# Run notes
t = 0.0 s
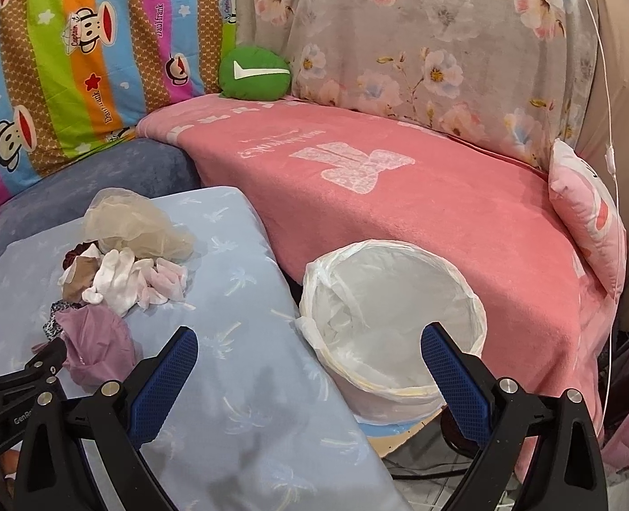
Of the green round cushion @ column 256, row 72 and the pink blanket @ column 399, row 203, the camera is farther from the green round cushion.
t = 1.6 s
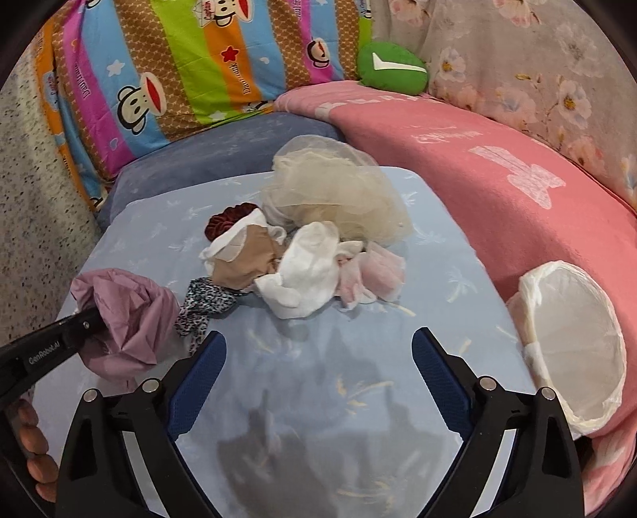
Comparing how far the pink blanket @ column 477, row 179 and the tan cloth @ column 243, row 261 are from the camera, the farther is the pink blanket.
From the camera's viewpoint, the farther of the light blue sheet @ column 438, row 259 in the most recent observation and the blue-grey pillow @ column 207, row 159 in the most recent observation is the blue-grey pillow.
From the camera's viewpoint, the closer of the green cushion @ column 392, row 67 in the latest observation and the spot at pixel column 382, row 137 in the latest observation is the spot at pixel column 382, row 137 in the latest observation.
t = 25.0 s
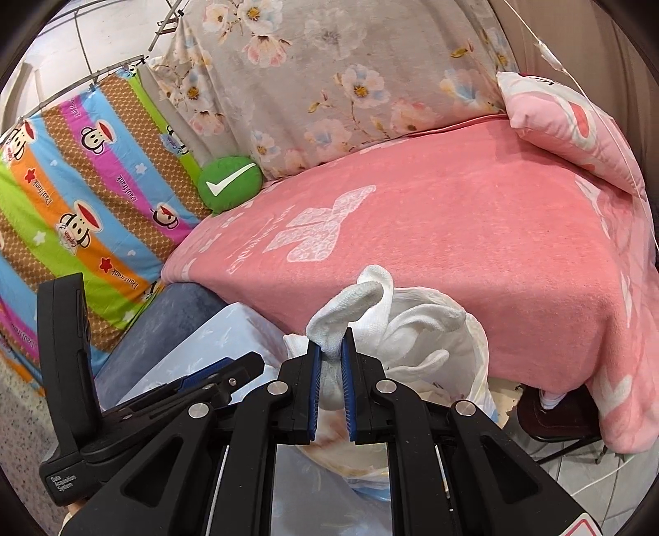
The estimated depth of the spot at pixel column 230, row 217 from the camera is 103 cm.
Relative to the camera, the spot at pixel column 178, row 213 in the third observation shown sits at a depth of 109 cm.
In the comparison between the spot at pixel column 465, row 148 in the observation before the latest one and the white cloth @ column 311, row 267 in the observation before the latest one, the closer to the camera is the white cloth @ column 311, row 267 in the observation before the latest one.
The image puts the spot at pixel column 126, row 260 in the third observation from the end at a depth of 29 cm.
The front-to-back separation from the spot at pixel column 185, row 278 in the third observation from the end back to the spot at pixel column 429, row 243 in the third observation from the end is 7 cm.
